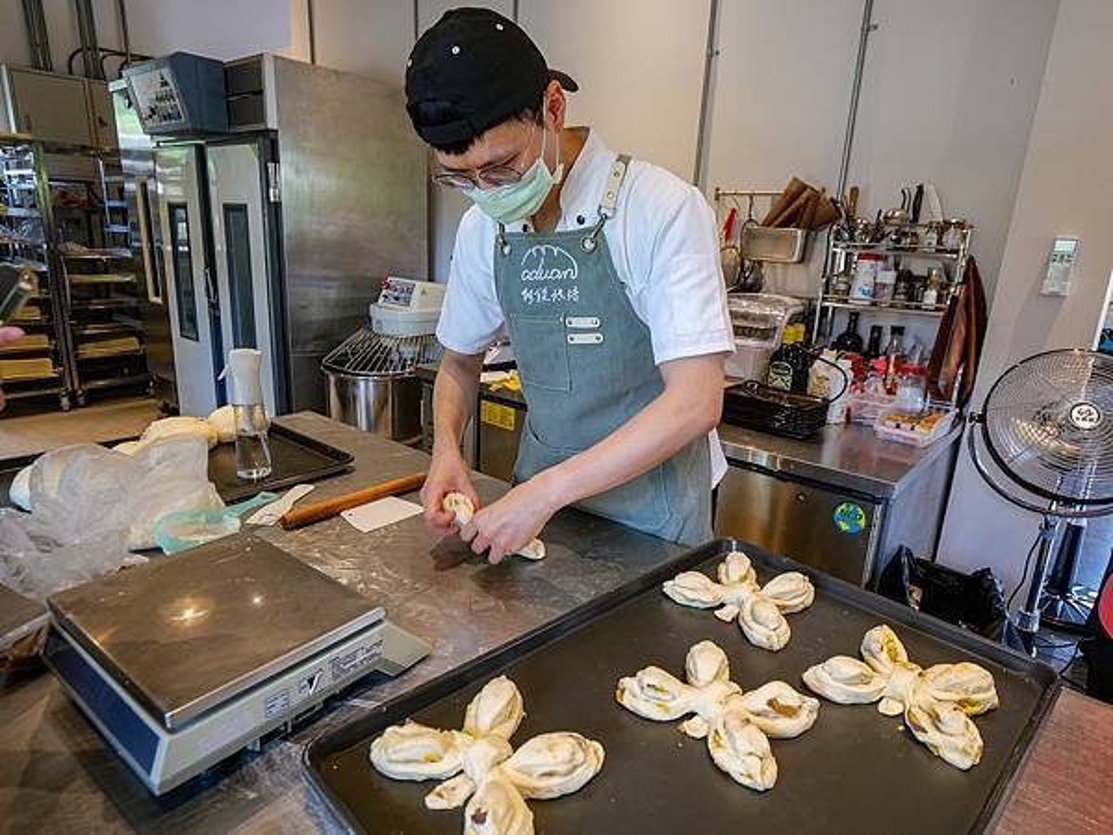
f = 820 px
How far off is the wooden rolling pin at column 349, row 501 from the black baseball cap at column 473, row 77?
63.8 cm
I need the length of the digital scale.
33.8 cm
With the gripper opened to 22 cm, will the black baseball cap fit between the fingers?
yes
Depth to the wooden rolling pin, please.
124.3 cm
